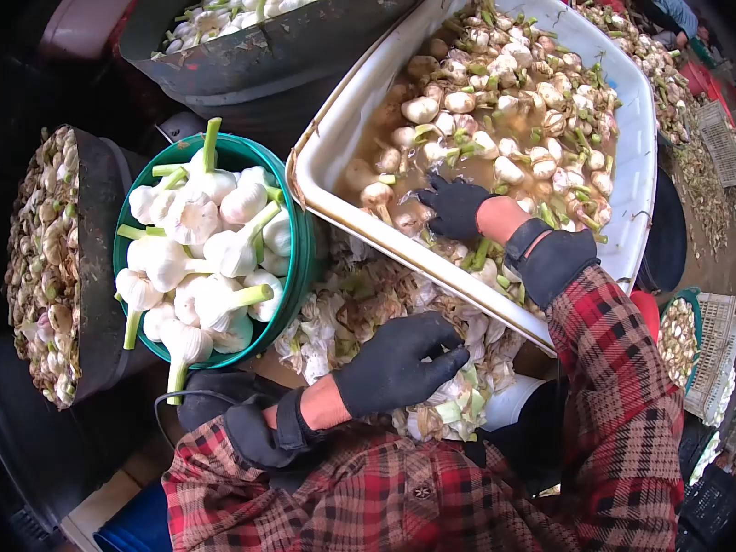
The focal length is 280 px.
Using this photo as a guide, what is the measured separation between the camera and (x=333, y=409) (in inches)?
8.44

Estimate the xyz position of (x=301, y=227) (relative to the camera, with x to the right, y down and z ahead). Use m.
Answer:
(-0.075, -0.055, 0.309)

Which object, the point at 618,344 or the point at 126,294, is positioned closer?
the point at 618,344

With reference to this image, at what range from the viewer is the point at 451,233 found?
1.189 feet

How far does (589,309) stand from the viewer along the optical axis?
7.21 inches

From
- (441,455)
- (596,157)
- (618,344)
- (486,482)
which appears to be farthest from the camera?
(596,157)

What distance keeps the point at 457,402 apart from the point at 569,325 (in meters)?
0.224

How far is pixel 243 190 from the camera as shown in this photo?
0.265 m

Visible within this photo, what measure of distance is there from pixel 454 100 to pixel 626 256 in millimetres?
372

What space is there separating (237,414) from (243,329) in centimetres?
12.3

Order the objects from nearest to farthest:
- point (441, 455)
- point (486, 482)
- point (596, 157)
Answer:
point (486, 482), point (441, 455), point (596, 157)

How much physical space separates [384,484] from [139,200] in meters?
0.449

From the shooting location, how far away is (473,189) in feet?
1.148

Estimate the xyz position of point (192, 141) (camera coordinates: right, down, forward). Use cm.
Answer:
(-23.2, -18.1, 29.1)

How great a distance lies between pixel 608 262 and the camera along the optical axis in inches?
13.19

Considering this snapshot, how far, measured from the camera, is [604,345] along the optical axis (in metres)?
0.162

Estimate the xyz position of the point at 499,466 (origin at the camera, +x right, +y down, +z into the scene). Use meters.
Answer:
(0.200, 0.288, 0.323)

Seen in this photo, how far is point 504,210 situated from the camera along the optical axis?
282 millimetres

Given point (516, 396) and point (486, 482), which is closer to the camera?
point (486, 482)

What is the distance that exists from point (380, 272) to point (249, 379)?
1.028 ft

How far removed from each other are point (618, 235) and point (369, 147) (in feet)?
1.448

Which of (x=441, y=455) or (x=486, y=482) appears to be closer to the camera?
(x=486, y=482)

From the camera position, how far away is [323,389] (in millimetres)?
231
